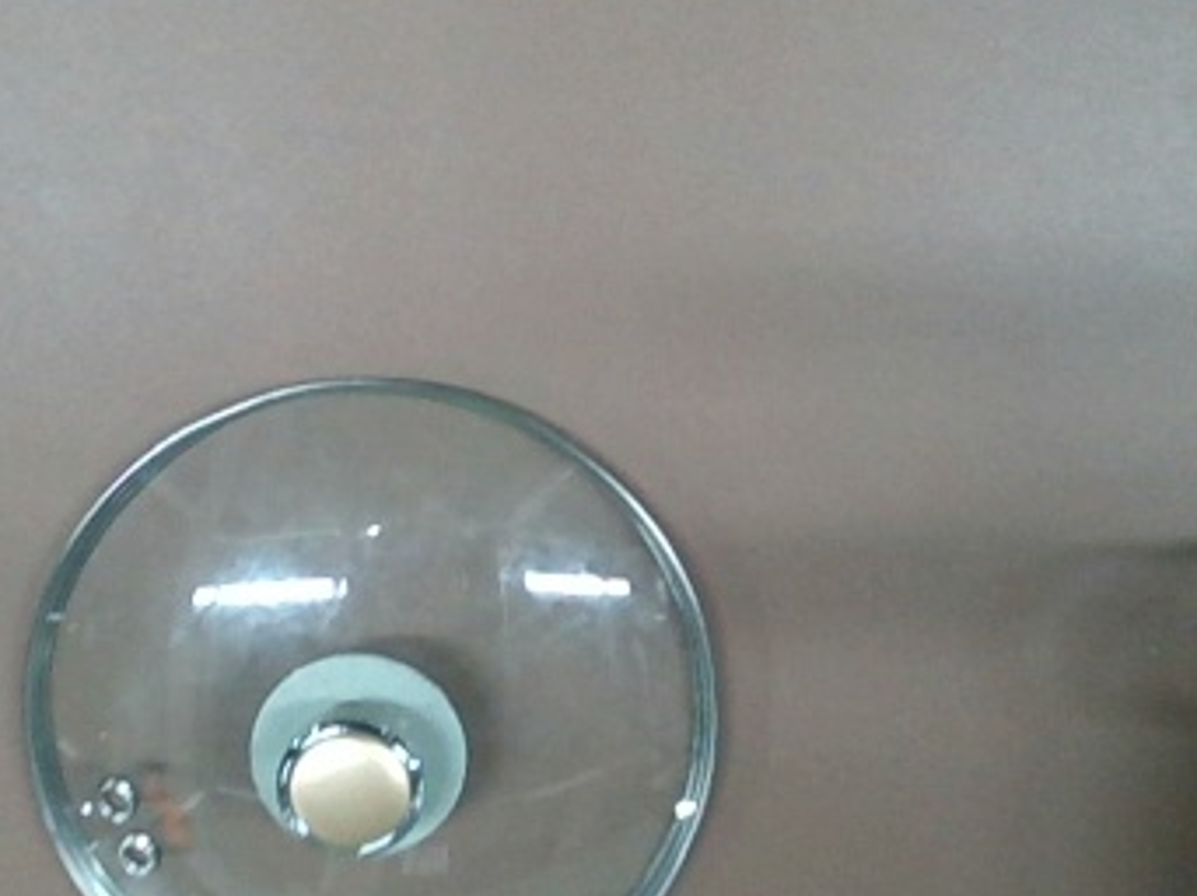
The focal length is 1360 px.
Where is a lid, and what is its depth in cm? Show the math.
Position in the image: (369, 561)
Edges: (22, 710), (719, 710)
Apparent size = 719 − 22 = 697 px
Actual size ≈ 24.3 cm
Depth = focal length × actual size ÷ apparent size = 1360 × 24.3 ÷ 697 = 47.4 cm
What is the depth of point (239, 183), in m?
0.446
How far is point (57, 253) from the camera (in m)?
0.450
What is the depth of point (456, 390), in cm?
45.4
